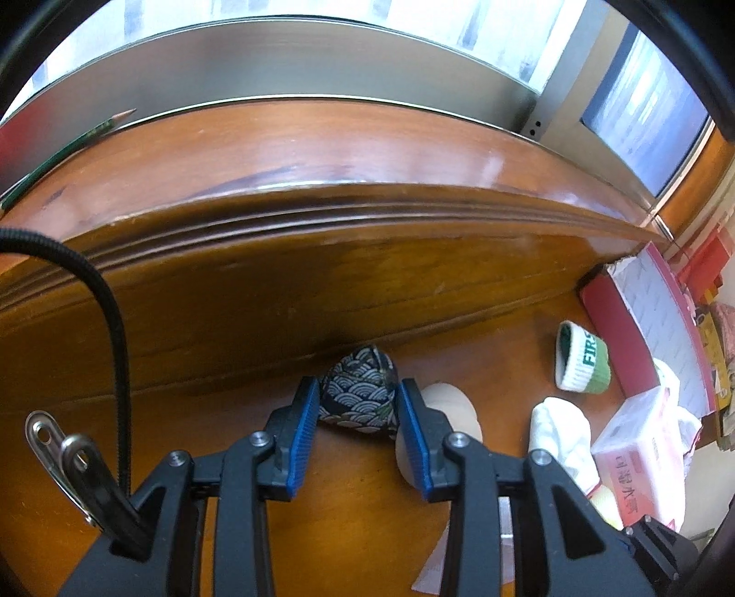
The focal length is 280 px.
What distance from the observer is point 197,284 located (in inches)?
2.87

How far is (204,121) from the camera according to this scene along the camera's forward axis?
8.6 cm

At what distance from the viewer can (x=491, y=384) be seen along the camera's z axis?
15.8cm

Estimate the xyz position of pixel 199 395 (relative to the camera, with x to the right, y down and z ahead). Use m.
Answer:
(-0.078, 0.041, 0.120)

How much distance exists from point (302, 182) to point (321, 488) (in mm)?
125

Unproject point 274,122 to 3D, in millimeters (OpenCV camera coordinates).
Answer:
(-33, -77, 91)

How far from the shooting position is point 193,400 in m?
0.118

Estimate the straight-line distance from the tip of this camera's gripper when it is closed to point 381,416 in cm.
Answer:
2.2

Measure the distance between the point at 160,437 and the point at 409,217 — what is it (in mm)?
147

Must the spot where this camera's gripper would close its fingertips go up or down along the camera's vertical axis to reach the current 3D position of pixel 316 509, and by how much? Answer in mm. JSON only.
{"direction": "down", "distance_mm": 55}

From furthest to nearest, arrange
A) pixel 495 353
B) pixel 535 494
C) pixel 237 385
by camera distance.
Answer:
1. pixel 495 353
2. pixel 237 385
3. pixel 535 494

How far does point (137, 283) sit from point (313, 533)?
12.4 cm

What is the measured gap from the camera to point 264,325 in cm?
10.4

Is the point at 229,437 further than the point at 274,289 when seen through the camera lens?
Yes

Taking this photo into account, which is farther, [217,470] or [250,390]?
[250,390]

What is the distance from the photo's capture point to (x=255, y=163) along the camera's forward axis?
0.074m

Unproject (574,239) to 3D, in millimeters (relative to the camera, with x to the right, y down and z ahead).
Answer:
(139, -47, 136)

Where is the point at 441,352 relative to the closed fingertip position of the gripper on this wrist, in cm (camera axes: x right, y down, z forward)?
(5.1, -1.2, 3.1)

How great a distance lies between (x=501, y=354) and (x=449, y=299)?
6.7cm

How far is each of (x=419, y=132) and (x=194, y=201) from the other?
4.08 inches

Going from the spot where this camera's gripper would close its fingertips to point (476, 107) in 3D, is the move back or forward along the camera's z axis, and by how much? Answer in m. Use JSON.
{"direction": "forward", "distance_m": 0.039}

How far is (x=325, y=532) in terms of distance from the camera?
101mm

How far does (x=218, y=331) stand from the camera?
3.76 inches

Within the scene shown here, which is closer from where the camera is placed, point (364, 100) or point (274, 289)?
point (274, 289)

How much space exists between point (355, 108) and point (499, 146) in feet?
0.295

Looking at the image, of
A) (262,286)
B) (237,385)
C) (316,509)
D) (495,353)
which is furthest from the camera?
(495,353)

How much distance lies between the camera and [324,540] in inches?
3.91
